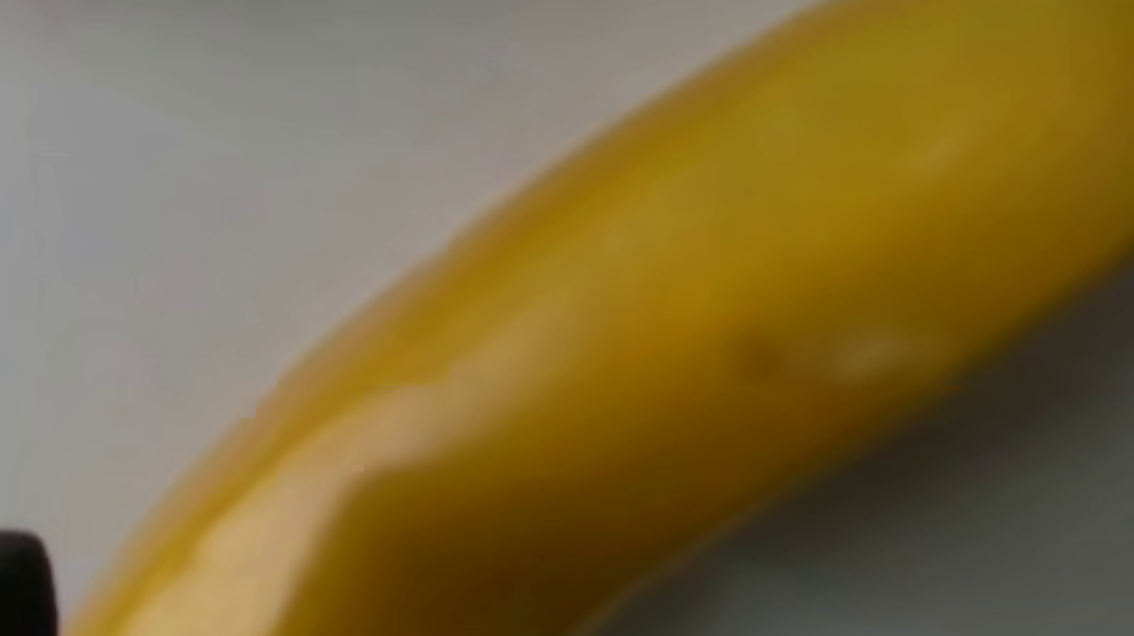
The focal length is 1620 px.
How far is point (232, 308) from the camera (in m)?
0.18
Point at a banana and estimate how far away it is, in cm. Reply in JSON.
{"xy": [774, 262], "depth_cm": 13.0}
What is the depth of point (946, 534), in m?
0.17
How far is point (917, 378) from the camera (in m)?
0.13
